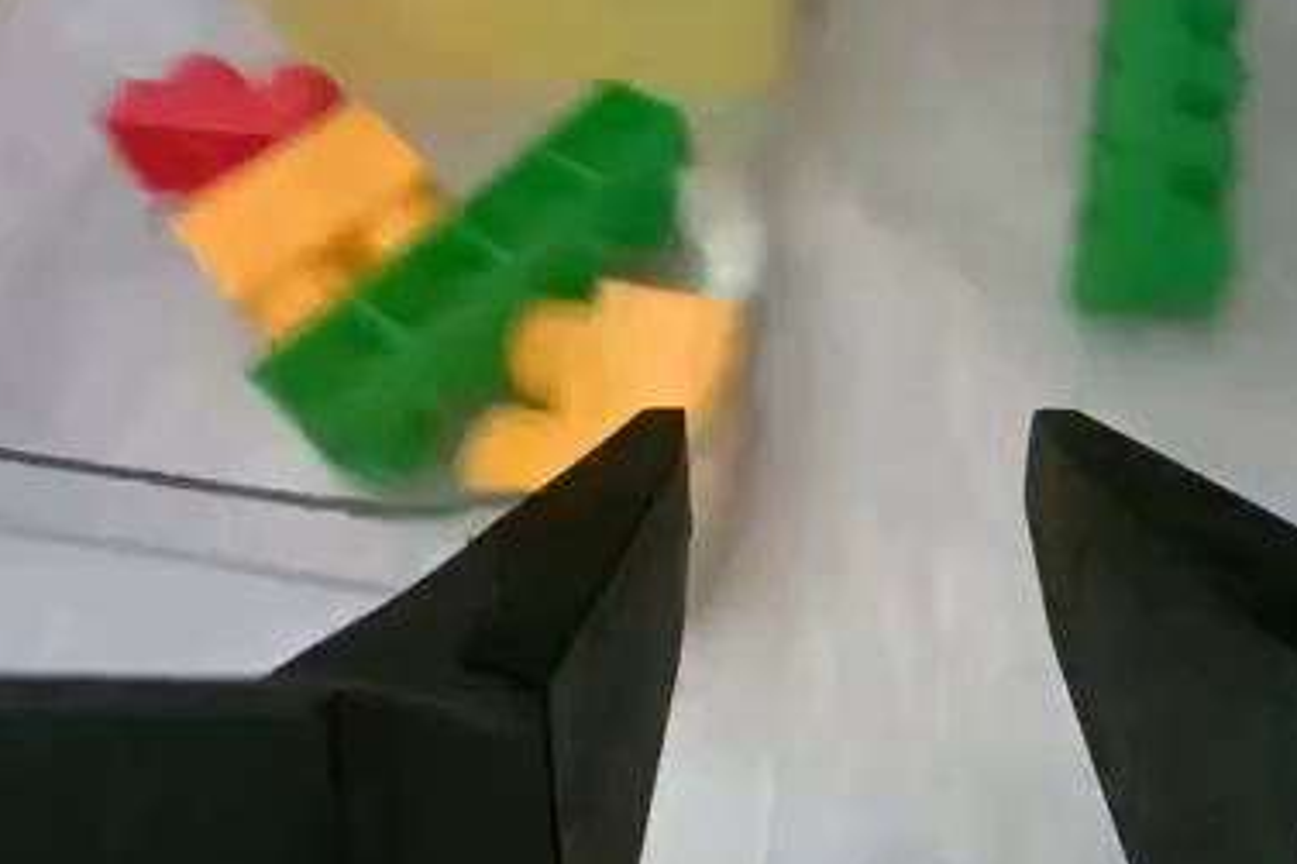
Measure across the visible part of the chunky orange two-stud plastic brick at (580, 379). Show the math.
True span ≈ 7.2 cm
Edges: (479, 420), (738, 317)
Span in pixels = √((738 − 479)² + (420 − 317)²) = 279 px
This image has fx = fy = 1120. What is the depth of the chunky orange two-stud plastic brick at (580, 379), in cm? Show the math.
Depth = focal length × true span ÷ span in pixels = 1120 × 7.2 ÷ 279 = 28.9 cm
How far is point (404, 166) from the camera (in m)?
0.314
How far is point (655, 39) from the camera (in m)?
0.349
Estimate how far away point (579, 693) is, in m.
0.066
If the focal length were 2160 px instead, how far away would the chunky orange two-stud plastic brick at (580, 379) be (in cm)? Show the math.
Depth = focal length × true span ÷ span in pixels = 2160 × 7.2 ÷ 279 = 55.7 cm
